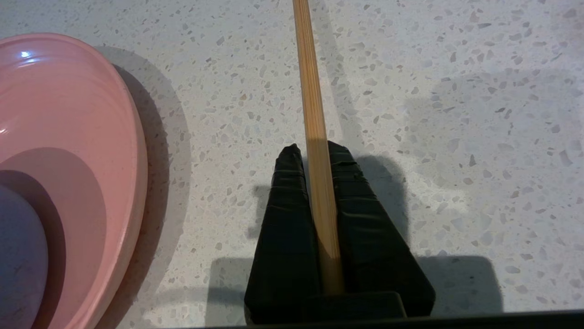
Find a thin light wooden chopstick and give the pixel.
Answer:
(310, 82)

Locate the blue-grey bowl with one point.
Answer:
(18, 255)

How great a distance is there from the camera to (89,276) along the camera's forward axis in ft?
0.504

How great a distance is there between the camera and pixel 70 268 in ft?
0.521

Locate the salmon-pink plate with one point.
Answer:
(68, 114)

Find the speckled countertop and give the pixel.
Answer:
(456, 136)
